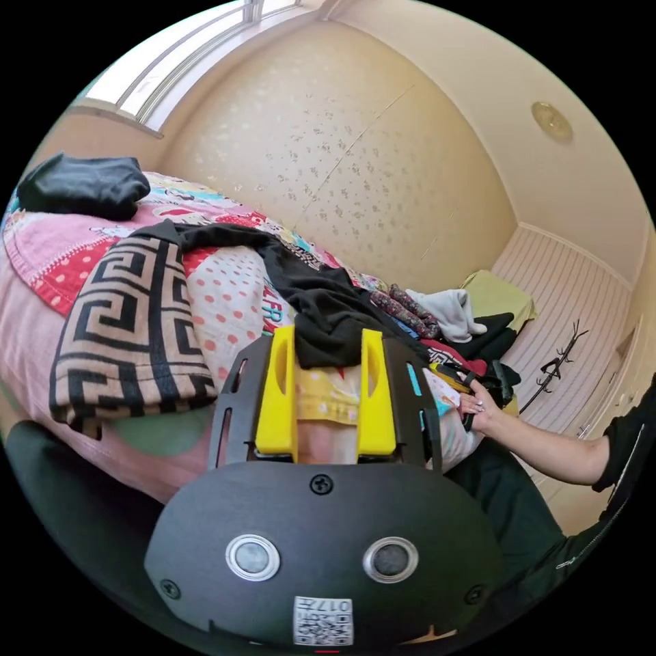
From the lens, the point at (452,278) is about 1.911 m away.
From the lens, the point at (244,277) is about 0.237 m away.
The point at (208,297) is at a depth of 0.158 m.
From where the picture was taken, the point at (186,200) is about 0.464 m away.
The point at (229,185) lies at roughly 1.094 m from the camera.
The camera is separated from the point at (270,493) by 0.042 m.
Seen from the camera, the point at (378,193) lies at a depth of 1.334 m.
